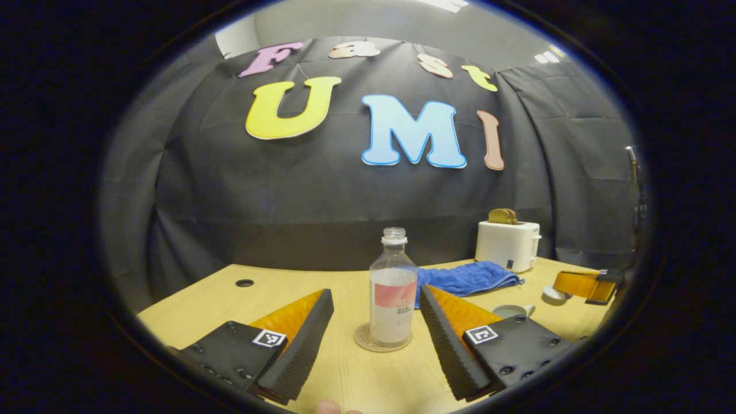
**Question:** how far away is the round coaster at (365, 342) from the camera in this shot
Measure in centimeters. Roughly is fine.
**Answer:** The depth is 22 cm.

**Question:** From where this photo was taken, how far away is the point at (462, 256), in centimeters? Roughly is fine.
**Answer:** About 61 cm.

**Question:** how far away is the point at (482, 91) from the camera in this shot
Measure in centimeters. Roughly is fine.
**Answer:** The camera is 63 cm from the point at (482, 91).

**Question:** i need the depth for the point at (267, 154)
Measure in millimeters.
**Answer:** Looks like 512 mm.

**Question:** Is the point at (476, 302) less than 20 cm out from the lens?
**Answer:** no

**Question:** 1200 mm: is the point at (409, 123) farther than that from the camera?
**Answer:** no

